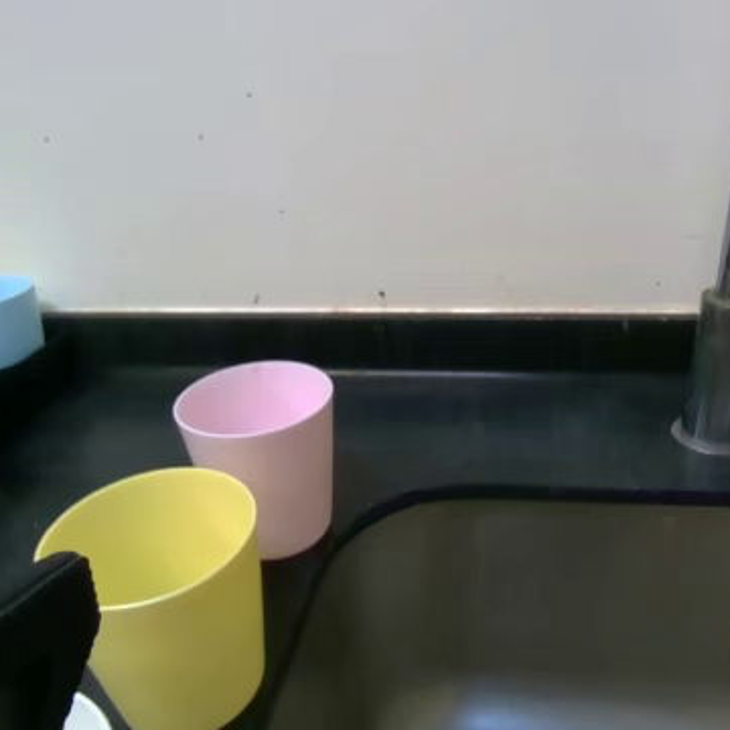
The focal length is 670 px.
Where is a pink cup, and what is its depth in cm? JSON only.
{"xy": [254, 412], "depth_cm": 34.8}
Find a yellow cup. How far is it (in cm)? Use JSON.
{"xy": [161, 528], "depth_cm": 26.3}
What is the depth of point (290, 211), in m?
0.483
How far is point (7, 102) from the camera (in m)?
0.472
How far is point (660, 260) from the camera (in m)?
0.472
